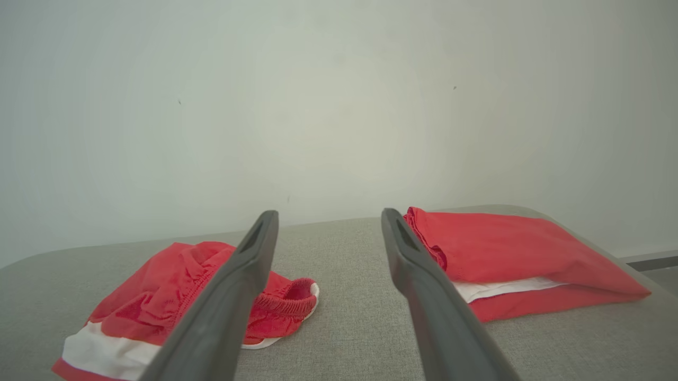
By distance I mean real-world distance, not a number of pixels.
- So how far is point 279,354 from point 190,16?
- ~0.617m
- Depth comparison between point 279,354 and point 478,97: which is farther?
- Point 478,97
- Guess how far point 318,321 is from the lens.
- ~0.255m
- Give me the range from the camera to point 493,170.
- ~0.587m
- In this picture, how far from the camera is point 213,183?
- ~0.610m
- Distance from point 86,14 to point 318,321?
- ~0.741m
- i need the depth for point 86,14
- ~0.485m
